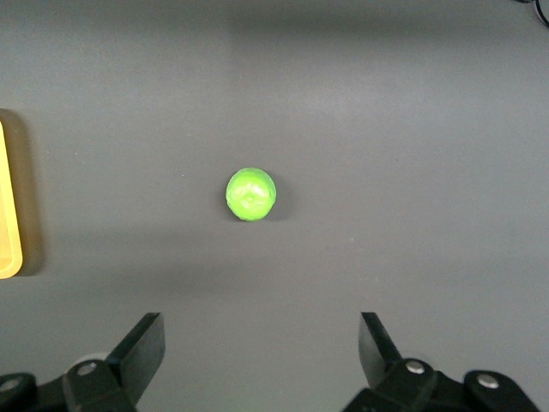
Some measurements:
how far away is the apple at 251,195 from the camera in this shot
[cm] The camera is 45 cm from the apple at 251,195.
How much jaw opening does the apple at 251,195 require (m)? It measures about 0.07 m.
